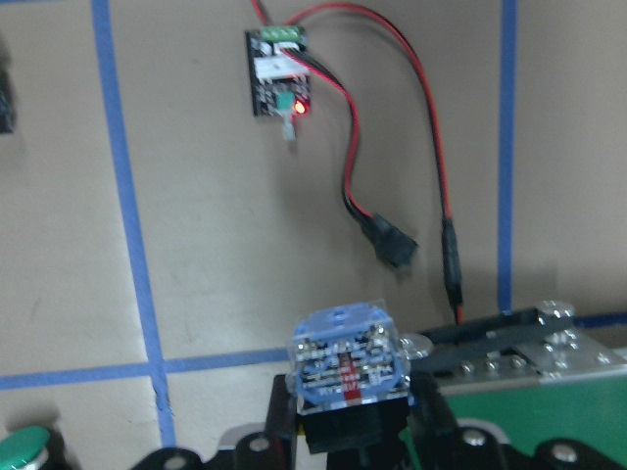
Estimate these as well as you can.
Query: If a tool sweeps the green button near 24,445 rightward in the camera image, does the green button near 24,445 get closer to the red light?
Result: yes
Query: In a left-right mirrored copy of the photo, which side of the red light is the green button near 24,445 on, left or right?
Result: right
